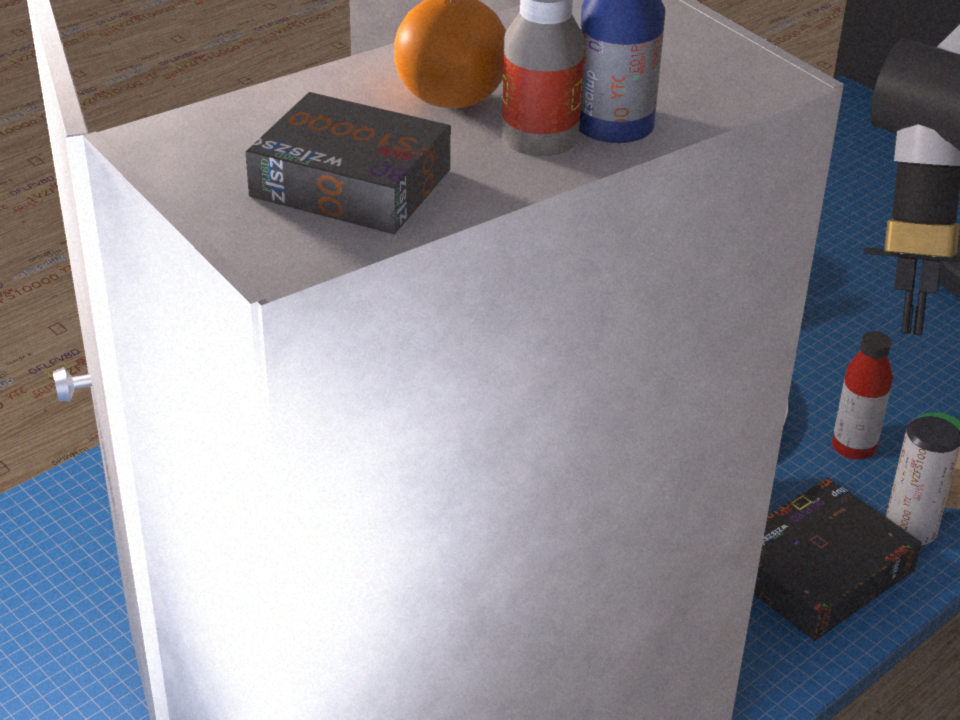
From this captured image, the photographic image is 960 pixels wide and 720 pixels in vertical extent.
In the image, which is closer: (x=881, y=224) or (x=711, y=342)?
(x=711, y=342)

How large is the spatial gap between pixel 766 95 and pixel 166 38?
330.9 centimetres

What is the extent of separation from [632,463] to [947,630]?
5.389ft

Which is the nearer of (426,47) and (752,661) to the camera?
(426,47)

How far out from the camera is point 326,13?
426.3 centimetres

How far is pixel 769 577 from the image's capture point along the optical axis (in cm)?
156.2

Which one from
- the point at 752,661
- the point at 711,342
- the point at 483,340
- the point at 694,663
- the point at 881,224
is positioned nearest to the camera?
the point at 483,340

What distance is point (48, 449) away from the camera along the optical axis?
114.07 inches

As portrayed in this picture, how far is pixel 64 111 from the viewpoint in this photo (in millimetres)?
1005

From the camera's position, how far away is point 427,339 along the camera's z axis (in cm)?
94.0

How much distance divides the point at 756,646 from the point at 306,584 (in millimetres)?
673

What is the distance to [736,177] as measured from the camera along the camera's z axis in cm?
103.1

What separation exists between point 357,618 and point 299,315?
25.3cm

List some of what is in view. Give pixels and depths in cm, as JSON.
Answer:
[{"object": "can", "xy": [924, 476], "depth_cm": 158.9}]

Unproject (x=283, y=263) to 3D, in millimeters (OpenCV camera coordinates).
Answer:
(-106, -52, 881)

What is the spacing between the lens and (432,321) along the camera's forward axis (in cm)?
93.4

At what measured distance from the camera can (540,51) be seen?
933 mm

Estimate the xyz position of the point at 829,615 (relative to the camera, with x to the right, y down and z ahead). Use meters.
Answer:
(0.329, 0.240, 1.538)
